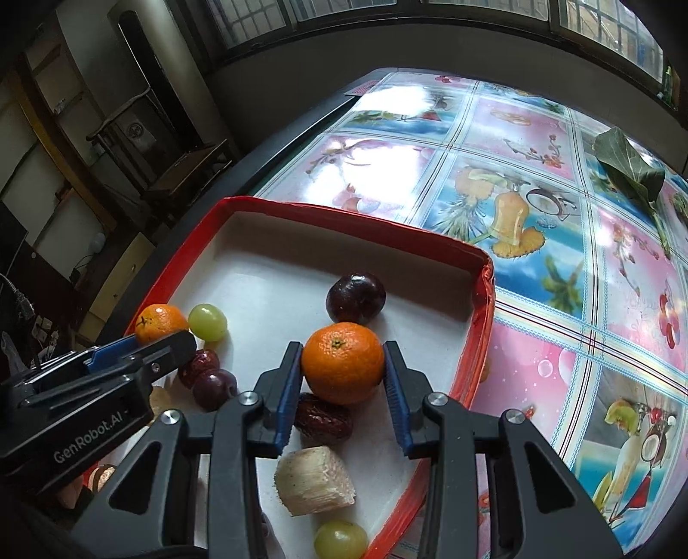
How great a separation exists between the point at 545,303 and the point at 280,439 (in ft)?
0.509

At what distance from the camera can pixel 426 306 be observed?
140 millimetres

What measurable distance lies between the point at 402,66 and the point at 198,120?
1.234 meters

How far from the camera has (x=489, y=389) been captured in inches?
4.35

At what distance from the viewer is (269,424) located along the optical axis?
71 millimetres

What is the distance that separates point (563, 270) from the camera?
12.9 centimetres

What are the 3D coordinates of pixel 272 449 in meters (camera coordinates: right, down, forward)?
(-0.020, 0.048, 0.064)

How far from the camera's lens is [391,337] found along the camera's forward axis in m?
0.136

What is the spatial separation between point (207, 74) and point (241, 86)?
0.312 m

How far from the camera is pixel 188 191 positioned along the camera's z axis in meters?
1.024

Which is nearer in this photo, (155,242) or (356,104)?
(356,104)

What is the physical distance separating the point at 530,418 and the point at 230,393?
0.158 m

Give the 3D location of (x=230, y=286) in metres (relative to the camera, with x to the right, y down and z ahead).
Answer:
(-0.081, 0.002, 0.181)

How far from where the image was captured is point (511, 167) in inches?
7.38

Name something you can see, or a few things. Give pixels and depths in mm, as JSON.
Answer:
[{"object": "dark plum", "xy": [356, 297], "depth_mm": 129}, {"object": "counter", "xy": [536, 258], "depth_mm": 140}, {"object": "red-rimmed tray", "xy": [481, 309], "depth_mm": 110}, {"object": "red date", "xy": [324, 419], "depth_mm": 104}]

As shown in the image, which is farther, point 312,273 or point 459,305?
point 312,273

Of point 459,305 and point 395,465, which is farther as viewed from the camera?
point 459,305

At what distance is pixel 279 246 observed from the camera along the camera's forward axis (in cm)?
18.6
